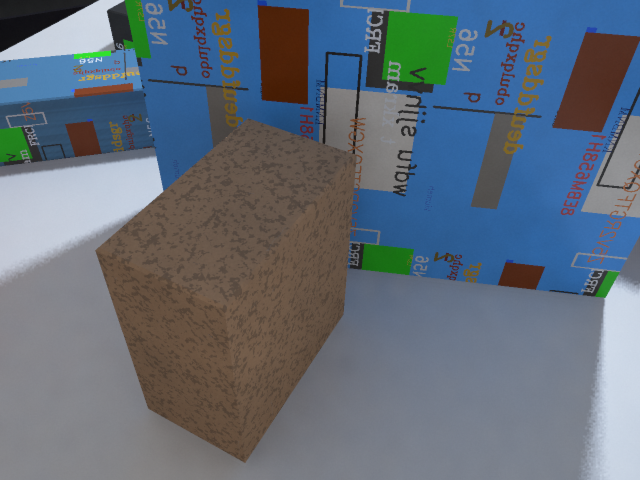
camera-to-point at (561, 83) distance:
0.191 m
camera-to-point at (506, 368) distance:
0.229 m
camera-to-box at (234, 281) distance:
0.149 m
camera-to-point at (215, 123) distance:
0.220 m
